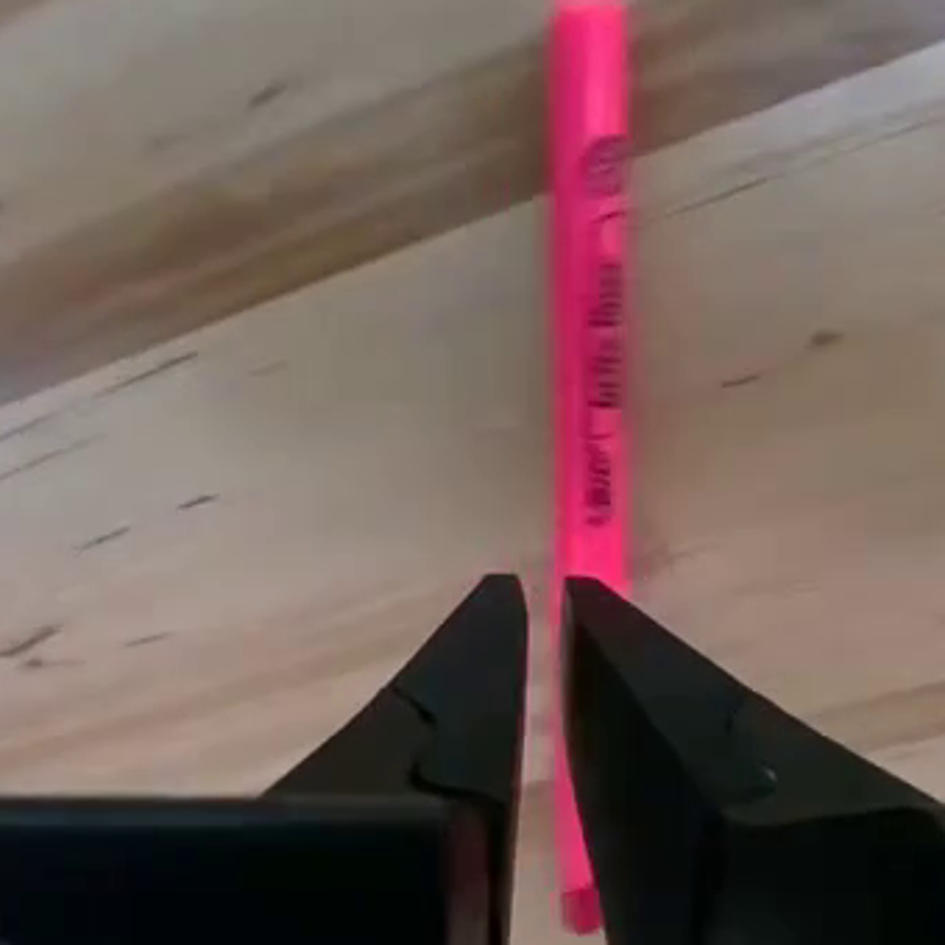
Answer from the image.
How far away from the fingertips is the pink pen located at x=592, y=321?
A: 6 cm B: 4 cm

B

